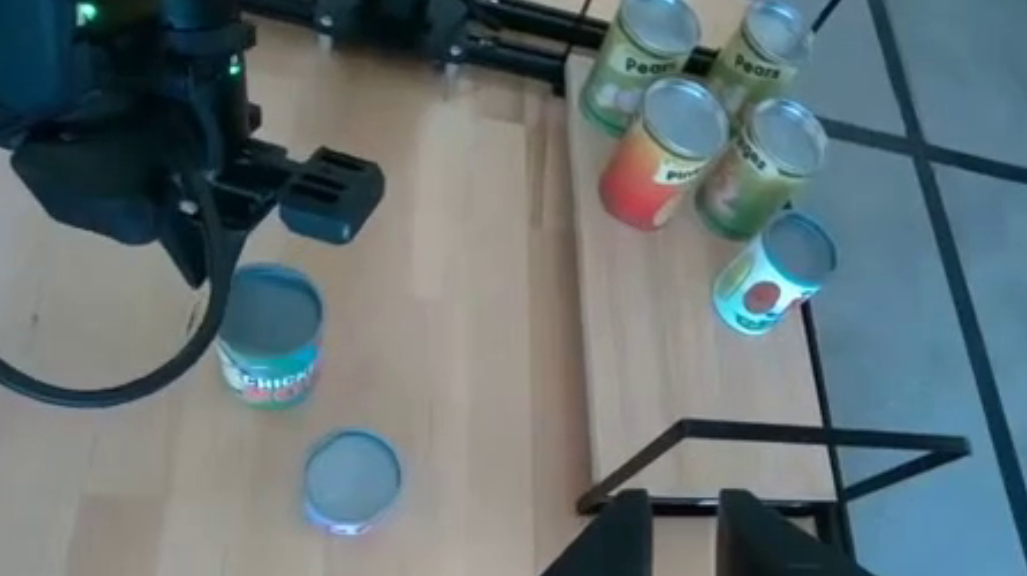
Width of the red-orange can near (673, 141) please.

6.3 cm, roughly.

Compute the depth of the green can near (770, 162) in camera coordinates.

It's about 56.5 cm away.

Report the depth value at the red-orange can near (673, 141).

About 53.1 cm from the camera.

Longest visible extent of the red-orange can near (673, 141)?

close to 11.7 cm

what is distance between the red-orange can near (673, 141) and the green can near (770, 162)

It's about 8.5 cm.

